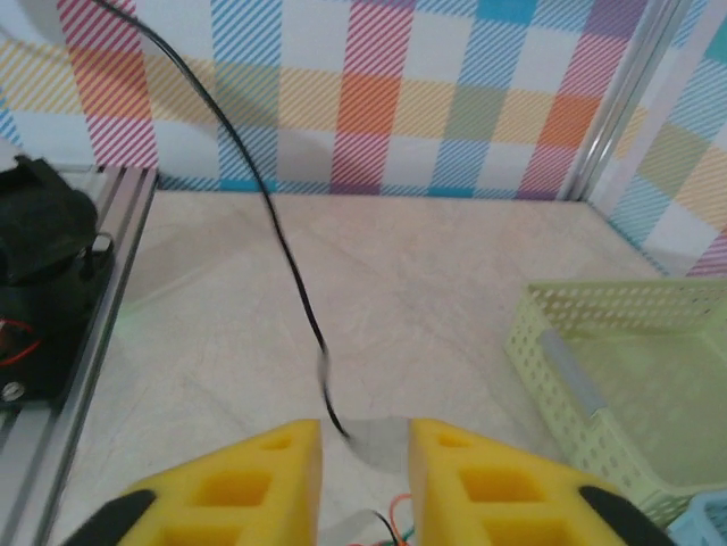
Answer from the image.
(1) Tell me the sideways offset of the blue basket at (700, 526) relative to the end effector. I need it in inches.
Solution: Right 7.9 inches
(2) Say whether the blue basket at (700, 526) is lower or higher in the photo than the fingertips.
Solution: Lower
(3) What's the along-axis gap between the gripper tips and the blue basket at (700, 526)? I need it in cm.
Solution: 10.4 centimetres
